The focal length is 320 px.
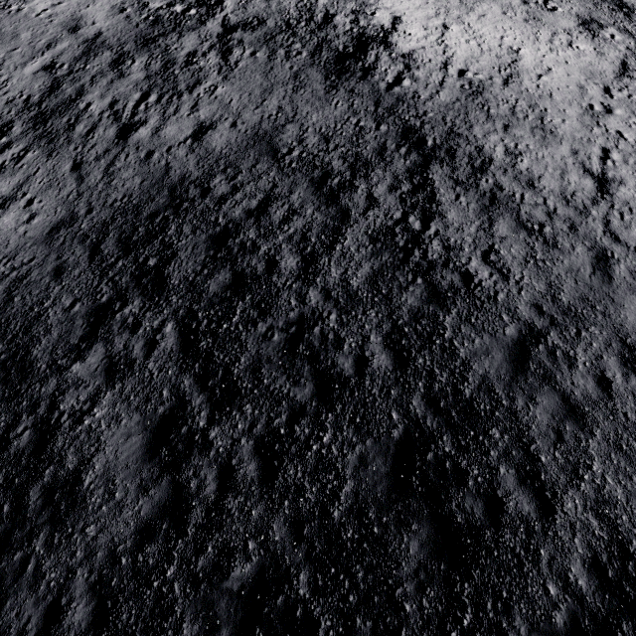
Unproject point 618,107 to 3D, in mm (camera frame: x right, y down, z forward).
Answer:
(13471, -9418, 14250)

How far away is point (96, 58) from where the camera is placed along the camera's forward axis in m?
14.9

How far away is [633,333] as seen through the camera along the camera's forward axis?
8367mm

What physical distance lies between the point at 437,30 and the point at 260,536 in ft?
80.2

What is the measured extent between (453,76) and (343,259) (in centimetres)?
1206

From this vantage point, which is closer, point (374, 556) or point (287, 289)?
point (374, 556)

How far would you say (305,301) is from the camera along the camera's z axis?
9.21 meters

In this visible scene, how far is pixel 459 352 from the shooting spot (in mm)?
8273

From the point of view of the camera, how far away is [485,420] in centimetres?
746

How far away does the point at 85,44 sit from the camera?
15.4 metres

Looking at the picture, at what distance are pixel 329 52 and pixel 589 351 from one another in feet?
55.4

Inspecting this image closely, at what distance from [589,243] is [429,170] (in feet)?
18.4

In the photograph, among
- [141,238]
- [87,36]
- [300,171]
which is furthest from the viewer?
[87,36]

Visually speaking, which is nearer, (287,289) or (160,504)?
(160,504)

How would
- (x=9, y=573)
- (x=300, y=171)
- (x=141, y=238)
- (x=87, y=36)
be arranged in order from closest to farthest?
(x=9, y=573) < (x=141, y=238) < (x=300, y=171) < (x=87, y=36)

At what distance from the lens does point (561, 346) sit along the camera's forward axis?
823 cm

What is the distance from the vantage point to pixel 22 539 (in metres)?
7.09

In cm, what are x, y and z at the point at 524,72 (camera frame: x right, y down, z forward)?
(1006, -1200, 1552)

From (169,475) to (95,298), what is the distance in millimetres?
5802

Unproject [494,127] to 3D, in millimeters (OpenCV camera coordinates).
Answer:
(7116, -7677, 12828)

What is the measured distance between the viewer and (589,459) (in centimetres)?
697

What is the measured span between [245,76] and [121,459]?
52.3ft

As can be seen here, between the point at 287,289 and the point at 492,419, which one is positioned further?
the point at 287,289
